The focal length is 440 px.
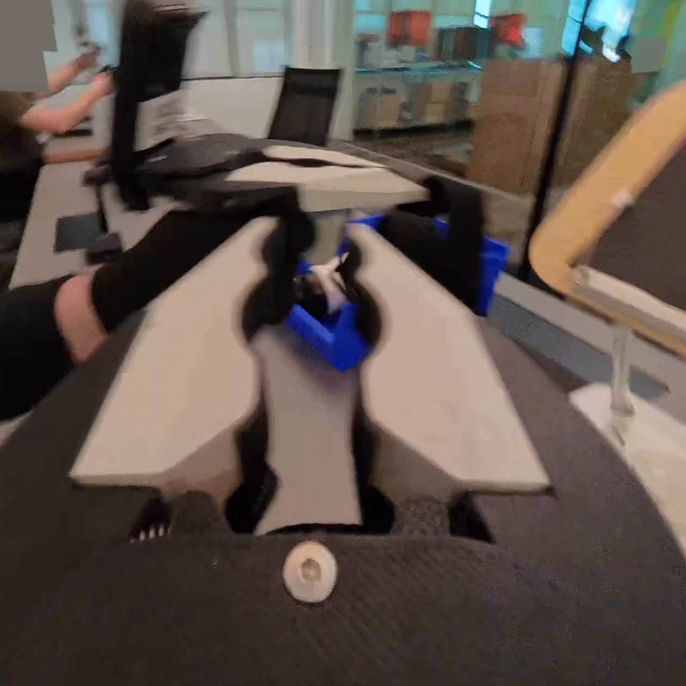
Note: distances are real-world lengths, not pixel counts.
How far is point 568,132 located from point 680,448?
346.8 centimetres

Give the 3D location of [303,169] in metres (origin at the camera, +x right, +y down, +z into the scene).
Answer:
(-0.022, -0.094, 0.222)

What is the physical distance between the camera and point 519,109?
304.0 cm

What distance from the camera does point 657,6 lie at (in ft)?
12.037

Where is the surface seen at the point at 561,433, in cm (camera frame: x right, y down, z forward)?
(3.4, 1.3, 7.6)

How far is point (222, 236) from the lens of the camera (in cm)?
23.9

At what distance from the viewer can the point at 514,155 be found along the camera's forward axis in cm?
321.7

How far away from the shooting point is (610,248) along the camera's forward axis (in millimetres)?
377

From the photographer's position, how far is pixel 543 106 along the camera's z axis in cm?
289.6

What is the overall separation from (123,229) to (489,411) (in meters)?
1.030

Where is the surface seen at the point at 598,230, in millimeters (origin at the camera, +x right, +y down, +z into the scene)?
(220, -103, 391)

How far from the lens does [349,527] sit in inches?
15.05

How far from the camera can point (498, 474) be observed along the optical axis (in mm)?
70

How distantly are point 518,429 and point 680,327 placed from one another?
31.0 cm

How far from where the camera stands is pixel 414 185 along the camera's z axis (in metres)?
0.215

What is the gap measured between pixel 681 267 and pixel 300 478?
1.137 feet

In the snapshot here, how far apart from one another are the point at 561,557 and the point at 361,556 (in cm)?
2.6
